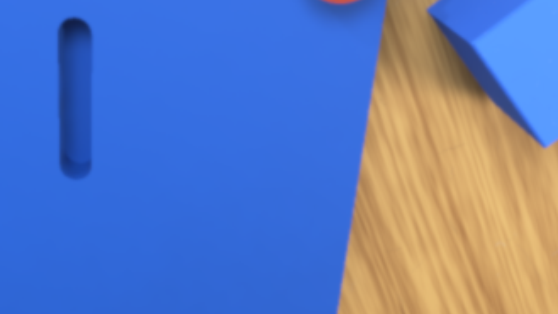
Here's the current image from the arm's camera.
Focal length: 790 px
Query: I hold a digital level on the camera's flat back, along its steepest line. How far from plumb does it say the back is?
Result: 65 degrees
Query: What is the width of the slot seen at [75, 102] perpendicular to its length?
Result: 1 cm
